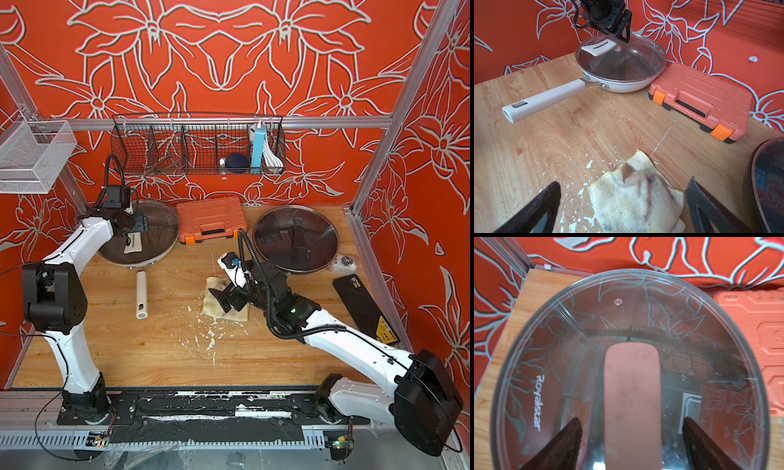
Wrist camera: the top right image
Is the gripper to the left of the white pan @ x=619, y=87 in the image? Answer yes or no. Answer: No
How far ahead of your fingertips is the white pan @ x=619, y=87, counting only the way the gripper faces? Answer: 0.306 m
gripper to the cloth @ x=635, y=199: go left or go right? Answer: Right
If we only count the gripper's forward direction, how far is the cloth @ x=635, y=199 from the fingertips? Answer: 0.093 m
